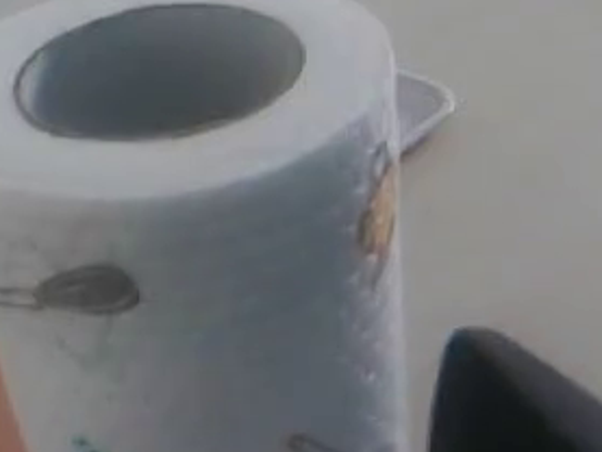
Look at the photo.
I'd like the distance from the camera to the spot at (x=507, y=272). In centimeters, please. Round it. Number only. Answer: 51
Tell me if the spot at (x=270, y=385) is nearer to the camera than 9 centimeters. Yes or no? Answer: no
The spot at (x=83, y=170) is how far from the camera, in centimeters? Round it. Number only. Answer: 16
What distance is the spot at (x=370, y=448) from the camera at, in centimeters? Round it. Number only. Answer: 21
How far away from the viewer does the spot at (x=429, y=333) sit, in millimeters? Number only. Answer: 477
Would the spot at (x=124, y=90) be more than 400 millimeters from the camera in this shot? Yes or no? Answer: no
